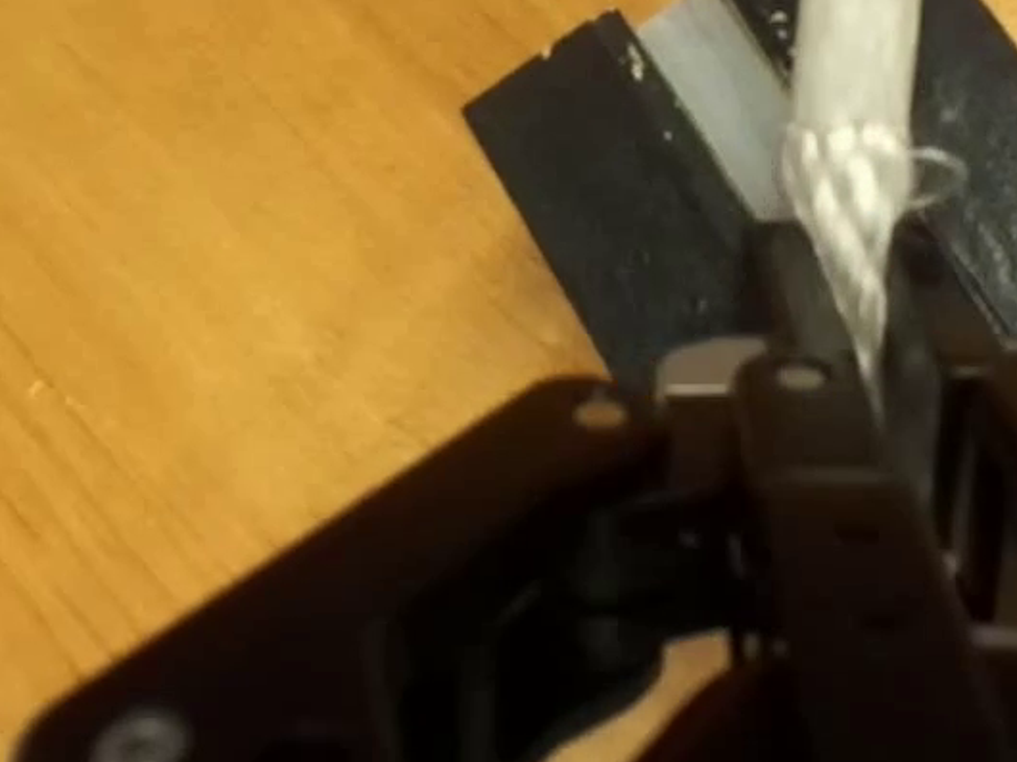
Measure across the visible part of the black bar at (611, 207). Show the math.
Physical size ≈ 2.6 cm
Edges: (539, 250), (706, 151)
Size in the image = √((706 - 539)² + (250 - 151)²) = 194 px
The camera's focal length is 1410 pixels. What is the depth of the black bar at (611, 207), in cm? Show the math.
Depth = focal length · physical size / size in the image = 1410 · 2.6 / 194 = 18.9 cm
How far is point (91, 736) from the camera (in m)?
0.08
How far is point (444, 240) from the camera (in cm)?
25.5
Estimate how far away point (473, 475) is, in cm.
11.1
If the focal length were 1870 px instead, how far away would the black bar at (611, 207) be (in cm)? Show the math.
Depth = focal length · physical size / size in the image = 1870 · 2.6 / 194 = 25.1 cm
